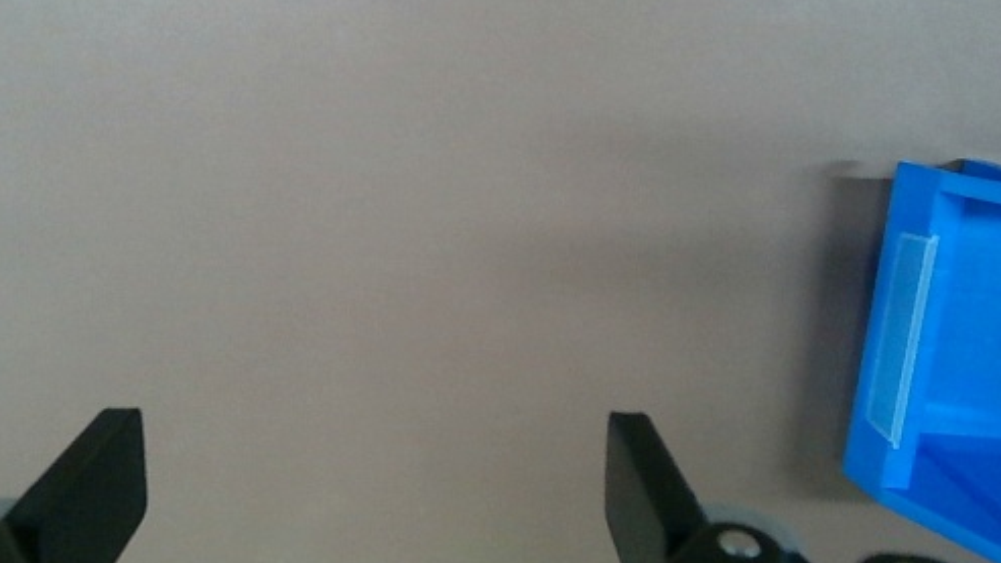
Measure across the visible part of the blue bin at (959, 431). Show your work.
True size ≈ 25.2 cm
Edge pixels: (957, 167), (957, 541)
Size in pixels = 541 - 167 = 374 px
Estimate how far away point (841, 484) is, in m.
0.632
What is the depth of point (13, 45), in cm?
60.4
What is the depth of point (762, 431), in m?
0.628
